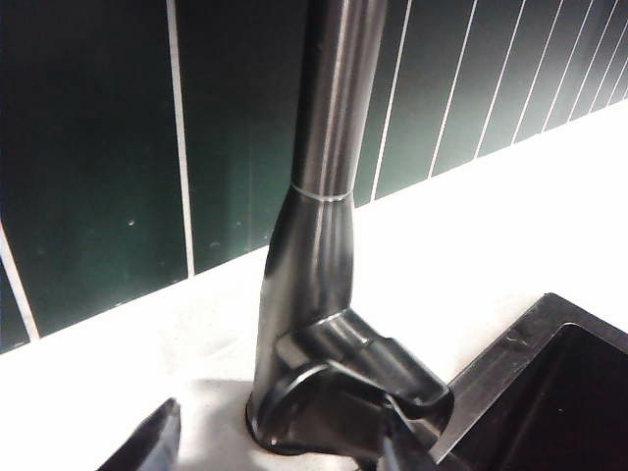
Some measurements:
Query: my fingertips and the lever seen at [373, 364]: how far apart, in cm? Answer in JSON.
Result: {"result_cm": 8.0}
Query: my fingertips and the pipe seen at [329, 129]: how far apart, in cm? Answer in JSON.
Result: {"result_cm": 9.4}
